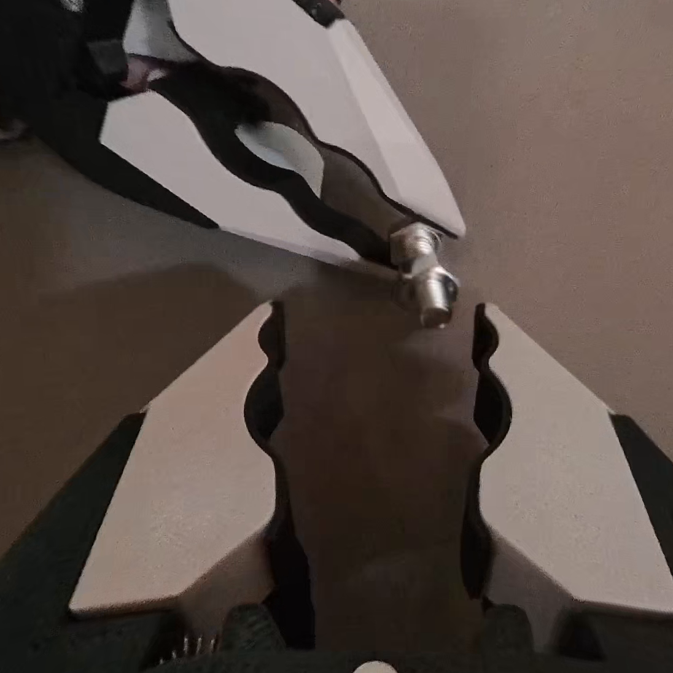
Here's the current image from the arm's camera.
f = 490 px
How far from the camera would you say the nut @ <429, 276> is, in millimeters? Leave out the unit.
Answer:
133
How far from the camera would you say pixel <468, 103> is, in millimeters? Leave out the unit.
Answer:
196
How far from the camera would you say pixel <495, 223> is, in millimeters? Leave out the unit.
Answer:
174
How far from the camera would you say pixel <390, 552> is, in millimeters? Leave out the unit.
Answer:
138
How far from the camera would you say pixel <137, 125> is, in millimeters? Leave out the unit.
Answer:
148
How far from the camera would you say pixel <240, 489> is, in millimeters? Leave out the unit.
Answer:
79
